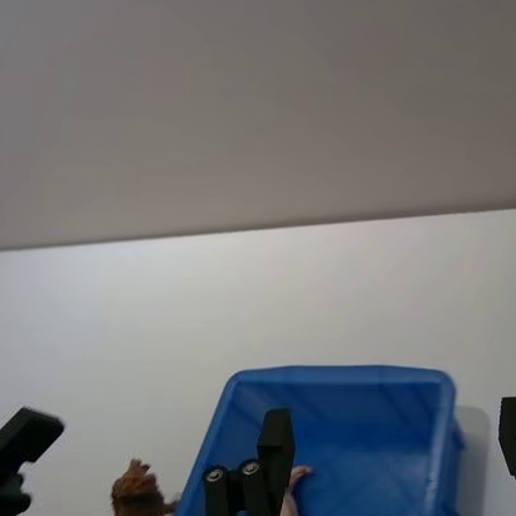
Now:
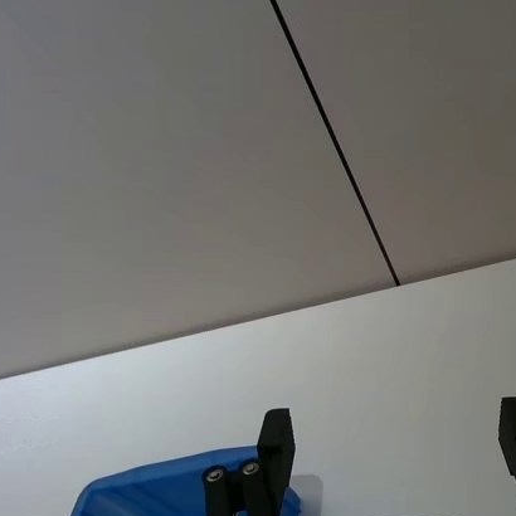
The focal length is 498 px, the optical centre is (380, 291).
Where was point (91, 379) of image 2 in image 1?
[221, 256]
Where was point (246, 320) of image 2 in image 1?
[393, 217]
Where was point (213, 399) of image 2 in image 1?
[356, 301]
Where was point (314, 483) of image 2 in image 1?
[477, 417]
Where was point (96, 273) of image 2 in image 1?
[240, 142]
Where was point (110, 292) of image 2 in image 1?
[251, 166]
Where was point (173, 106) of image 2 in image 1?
out of view
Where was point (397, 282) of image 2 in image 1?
out of view
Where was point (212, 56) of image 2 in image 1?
out of view
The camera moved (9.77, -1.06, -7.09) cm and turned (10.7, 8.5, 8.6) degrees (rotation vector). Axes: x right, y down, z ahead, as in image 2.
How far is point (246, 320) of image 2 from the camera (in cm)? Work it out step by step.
In image 1: (393, 217)
Lens distortion: small
Without the rotation = (393, 217) rotated by (-10.7, -8.5, -8.6) degrees = (315, 315)
Disparity in x = 315 - 246 = 69 px
Pixels from centre = 315 - 380 = -65 px
Depth = (focal length × move right - pixels from centre × move ahead) / disparity = (498 × 9.77 - (-65) × (-7.09)) / 69 = (4865.46 - 460.85) / 69 = 4404.61 / 69 = 63.8 cm
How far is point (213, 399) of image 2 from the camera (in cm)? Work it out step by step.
In image 1: (356, 301)
Lens distortion: small
Without the rotation = (356, 301) rotated by (-10.7, -8.5, -8.6) degrees = (289, 406)
Disparity in x = 289 - 213 = 76 px
Pixels from centre = 289 - 380 = -91 px
Depth = (focal length × move right - pixels from centre × move ahead) / disparity = (498 × 9.77 - (-91) × (-7.09)) / 76 = (4865.46 - 645.19) / 76 = 4220.27 / 76 = 55.5 cm
